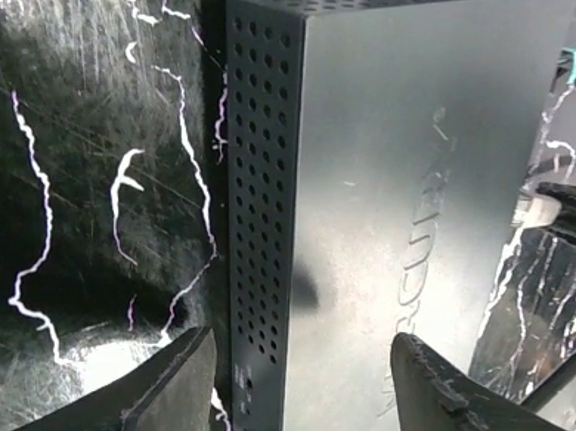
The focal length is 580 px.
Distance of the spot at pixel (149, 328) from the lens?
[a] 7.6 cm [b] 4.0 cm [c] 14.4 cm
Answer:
c
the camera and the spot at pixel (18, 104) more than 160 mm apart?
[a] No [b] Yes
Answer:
a
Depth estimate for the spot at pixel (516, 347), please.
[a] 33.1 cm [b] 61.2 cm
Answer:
a
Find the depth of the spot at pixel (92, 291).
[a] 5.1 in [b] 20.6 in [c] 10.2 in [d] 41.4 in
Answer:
a
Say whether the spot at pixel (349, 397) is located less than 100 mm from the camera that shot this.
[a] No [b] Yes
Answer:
a
